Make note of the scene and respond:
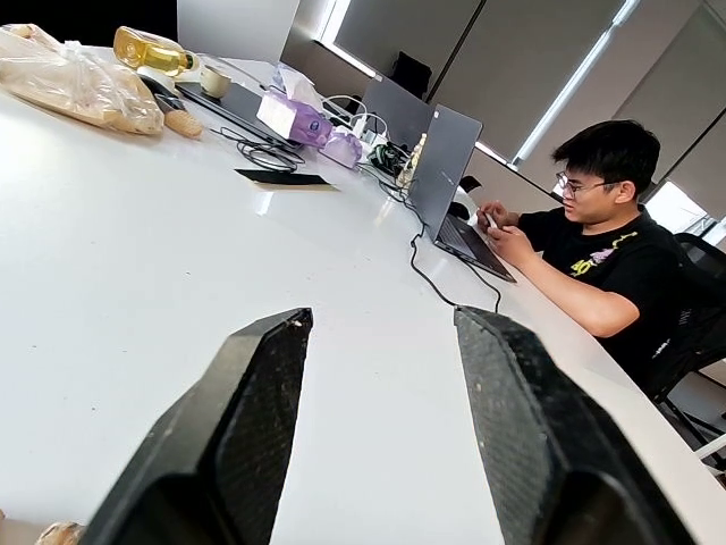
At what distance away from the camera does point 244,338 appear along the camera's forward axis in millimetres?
74

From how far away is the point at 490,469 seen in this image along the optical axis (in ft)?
0.253

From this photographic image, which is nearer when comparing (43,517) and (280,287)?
(43,517)

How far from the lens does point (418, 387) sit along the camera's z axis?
32.4cm

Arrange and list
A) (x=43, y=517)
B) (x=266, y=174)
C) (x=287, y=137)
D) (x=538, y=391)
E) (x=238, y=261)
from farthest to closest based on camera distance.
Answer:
(x=287, y=137) > (x=266, y=174) > (x=238, y=261) > (x=43, y=517) > (x=538, y=391)

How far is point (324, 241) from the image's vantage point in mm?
463

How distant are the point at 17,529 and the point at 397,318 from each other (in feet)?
1.078

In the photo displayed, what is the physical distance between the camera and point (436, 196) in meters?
0.733

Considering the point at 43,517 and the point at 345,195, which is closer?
the point at 43,517

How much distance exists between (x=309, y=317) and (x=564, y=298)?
870 mm

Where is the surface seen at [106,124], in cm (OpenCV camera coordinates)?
(-30.0, -19.0, 38.5)

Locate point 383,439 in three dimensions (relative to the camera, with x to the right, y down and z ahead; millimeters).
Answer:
(7, 108, 256)

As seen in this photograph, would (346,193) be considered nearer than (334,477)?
No

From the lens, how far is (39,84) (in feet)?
1.149

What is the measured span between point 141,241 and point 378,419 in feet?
0.787

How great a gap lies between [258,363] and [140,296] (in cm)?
22.3

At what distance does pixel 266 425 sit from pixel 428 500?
0.211 meters

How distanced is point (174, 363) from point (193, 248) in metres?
0.133

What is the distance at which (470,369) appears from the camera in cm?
9.0

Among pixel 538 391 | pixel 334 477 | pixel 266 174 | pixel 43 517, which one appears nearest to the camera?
pixel 538 391

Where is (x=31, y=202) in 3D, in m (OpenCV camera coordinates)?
(-0.253, -0.068, 0.252)

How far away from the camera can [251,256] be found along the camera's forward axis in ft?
1.138

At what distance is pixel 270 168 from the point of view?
0.565 m
